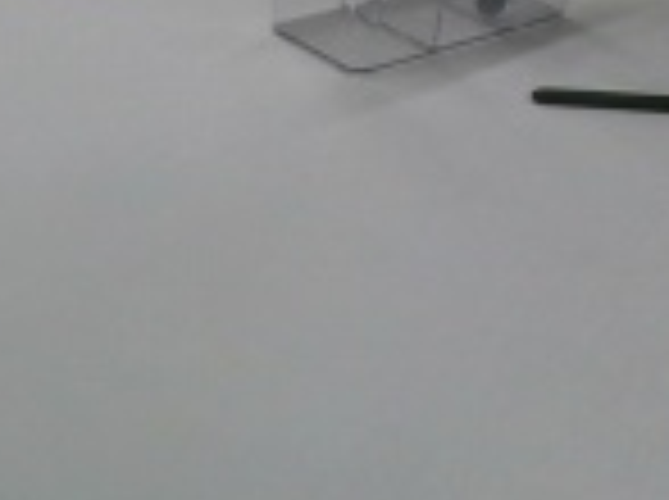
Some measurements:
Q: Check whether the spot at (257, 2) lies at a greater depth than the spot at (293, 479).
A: Yes
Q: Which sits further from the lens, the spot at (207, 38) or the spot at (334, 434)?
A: The spot at (207, 38)
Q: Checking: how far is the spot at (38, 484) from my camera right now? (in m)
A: 0.212 m
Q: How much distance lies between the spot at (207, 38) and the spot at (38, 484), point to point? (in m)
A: 0.246 m
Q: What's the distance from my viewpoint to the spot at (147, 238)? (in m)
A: 0.291 m
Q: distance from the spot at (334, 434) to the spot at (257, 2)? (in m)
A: 0.269 m
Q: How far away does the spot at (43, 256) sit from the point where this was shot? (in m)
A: 0.278 m
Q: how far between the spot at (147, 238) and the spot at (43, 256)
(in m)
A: 0.032 m
